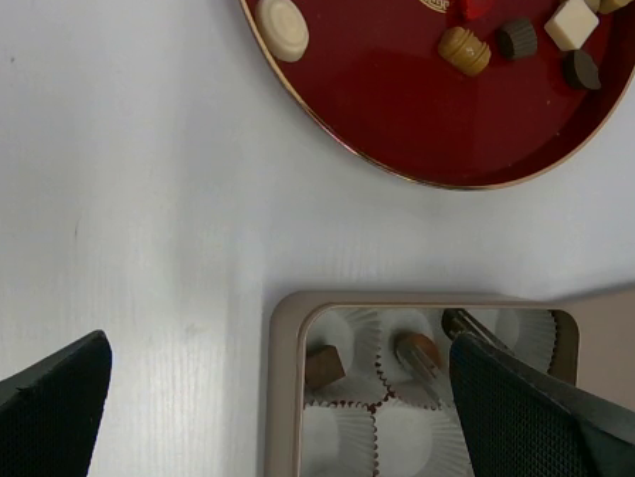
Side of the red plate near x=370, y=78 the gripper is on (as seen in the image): left
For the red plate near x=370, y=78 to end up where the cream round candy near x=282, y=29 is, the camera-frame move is 53 millimetres left, 17 millimetres up and 30 millimetres back.
